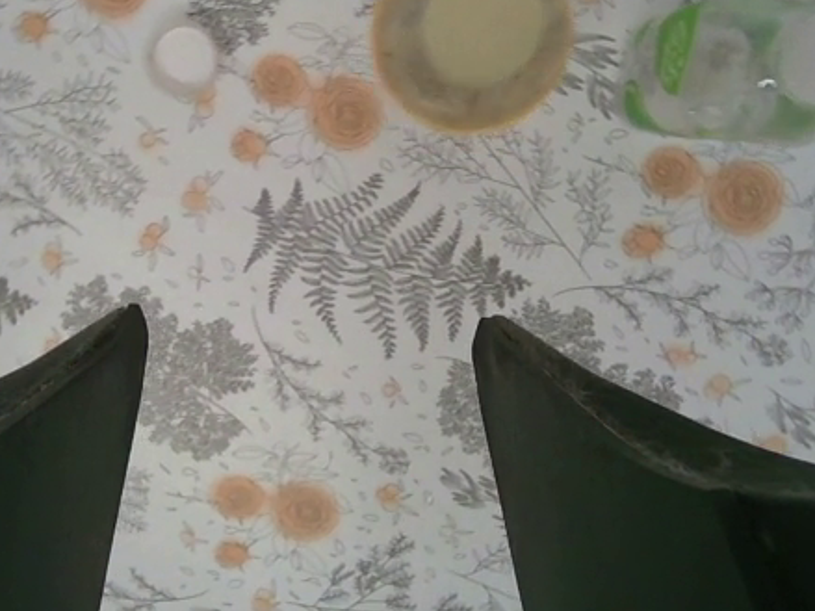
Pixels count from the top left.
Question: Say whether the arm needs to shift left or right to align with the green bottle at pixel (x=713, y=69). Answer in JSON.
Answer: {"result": "right"}

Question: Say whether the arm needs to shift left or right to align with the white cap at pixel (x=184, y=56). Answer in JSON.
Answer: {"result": "left"}

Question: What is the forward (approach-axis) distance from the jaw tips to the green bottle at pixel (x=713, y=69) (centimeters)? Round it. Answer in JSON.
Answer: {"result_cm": 14}

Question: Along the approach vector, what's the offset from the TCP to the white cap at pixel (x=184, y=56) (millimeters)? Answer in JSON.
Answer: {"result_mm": 252}

